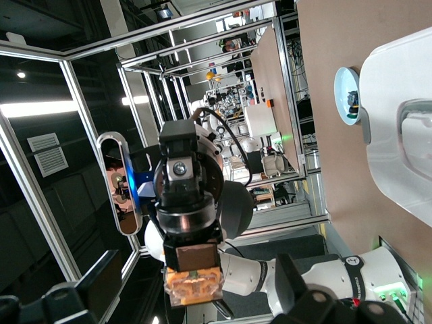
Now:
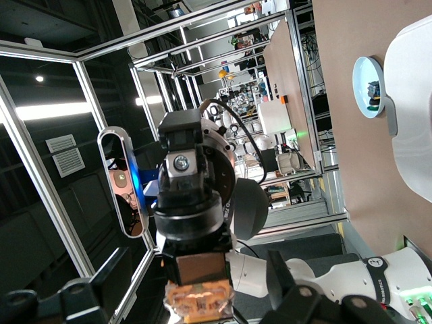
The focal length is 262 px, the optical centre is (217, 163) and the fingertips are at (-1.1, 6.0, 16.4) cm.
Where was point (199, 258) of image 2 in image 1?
[195, 248]
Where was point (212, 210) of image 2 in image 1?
[207, 208]
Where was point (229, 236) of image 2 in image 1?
[220, 231]
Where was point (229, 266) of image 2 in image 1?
[219, 257]
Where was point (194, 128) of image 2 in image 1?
[190, 138]
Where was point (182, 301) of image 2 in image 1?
[180, 285]
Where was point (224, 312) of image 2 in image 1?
[215, 294]
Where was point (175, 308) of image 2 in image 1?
[173, 292]
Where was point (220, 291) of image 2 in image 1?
[212, 277]
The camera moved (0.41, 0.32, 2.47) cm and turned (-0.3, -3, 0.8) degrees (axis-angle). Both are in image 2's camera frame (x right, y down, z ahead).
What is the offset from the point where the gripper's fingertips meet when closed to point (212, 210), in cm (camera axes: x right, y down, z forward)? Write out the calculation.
In image 1: (207, 208)
Lens distortion: small
Corrected for the turn = (207, 208) rotated by (0.3, 3, -0.8) degrees = (221, 207)
Shift in x = 221 − 212 = 9 px, too small to triangulate
Depth ≈ 16.8 cm
Right of the camera = (x − centre x) × depth / focal length = (212 − 217) × 16.8 / 262 = -0.3 cm
Down from the camera = (y − centre y) × depth / focal length = (210 − 163) × 16.8 / 262 = 3.0 cm
From the fingertips = (right, down, depth) − fingertips = (-0.3, 3.0, 16.8) − (-1.1, 6.0, 16.4) = (0.8, -3.0, 0.4) cm
Between the fingers? no
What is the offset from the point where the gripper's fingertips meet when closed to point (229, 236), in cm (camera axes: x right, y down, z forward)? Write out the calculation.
In image 1: (220, 231)
Lens distortion: small
Corrected for the turn = (220, 231) rotated by (0.3, 3, -0.8) degrees = (235, 230)
Shift in x = 235 − 229 = 6 px, too small to triangulate
Depth ≈ 17.4 cm
Right of the camera = (x − centre x) × depth / focal length = (229 − 217) × 17.4 / 262 = 0.8 cm
Down from the camera = (y − centre y) × depth / focal length = (236 − 163) × 17.4 / 262 = 4.8 cm
From the fingertips = (right, down, depth) − fingertips = (0.8, 4.8, 17.4) − (-1.1, 6.0, 16.4) = (1.9, -1.2, 1.0) cm
Between the fingers? maybe
